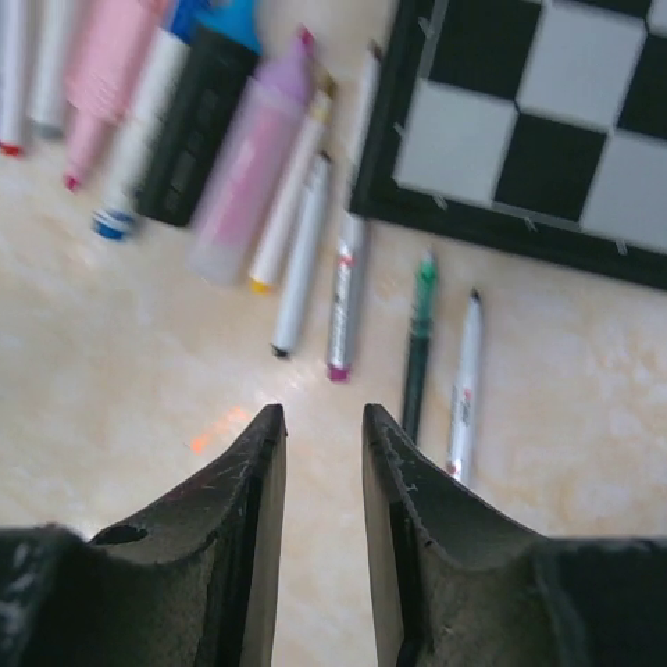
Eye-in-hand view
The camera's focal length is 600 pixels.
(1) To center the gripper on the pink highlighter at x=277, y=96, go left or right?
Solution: Left
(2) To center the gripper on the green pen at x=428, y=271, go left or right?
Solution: Right
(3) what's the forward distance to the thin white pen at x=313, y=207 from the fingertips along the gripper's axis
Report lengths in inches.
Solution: 4.5 in
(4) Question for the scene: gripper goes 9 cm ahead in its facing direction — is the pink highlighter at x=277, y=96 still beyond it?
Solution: Yes
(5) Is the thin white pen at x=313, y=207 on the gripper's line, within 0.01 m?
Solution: No
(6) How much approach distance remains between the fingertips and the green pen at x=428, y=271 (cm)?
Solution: 9.9 cm
